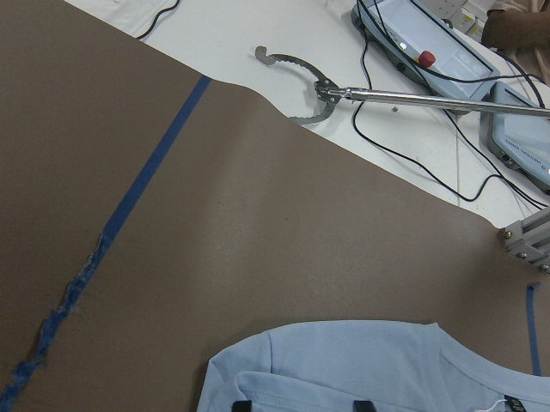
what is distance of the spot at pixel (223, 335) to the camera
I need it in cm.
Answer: Roughly 27.7 centimetres from the viewpoint.
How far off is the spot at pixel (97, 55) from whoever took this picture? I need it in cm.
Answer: 35.5 centimetres.
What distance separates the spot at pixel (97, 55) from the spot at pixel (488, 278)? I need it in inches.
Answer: ~17.1 inches
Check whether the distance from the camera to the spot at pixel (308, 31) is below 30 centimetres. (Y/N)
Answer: N
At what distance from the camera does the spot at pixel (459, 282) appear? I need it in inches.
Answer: Around 15.4 inches.
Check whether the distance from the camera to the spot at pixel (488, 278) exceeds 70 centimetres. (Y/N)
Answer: N
